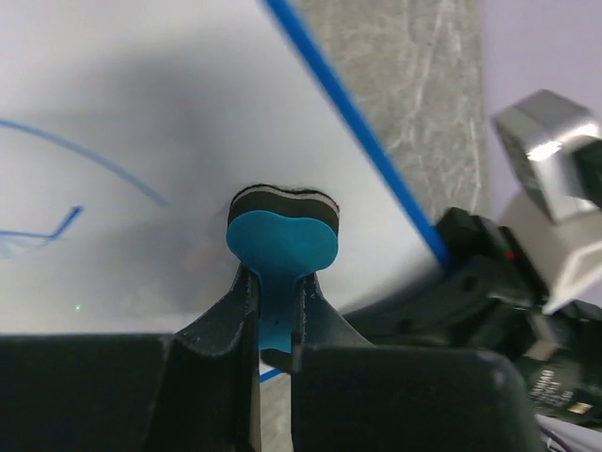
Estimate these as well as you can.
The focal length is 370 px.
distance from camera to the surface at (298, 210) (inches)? approx. 4.6 inches
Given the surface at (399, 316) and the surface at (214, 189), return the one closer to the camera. the surface at (214, 189)
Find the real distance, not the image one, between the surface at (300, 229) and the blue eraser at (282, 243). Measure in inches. approx. 0.3 inches
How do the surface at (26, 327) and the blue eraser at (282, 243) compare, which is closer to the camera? the blue eraser at (282, 243)
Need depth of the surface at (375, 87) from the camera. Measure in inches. approx. 14.2 inches
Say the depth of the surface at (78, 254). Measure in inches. approx. 5.6 inches
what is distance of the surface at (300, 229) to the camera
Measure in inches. approx. 4.6 inches
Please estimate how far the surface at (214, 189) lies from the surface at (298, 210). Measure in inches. approx. 1.3 inches
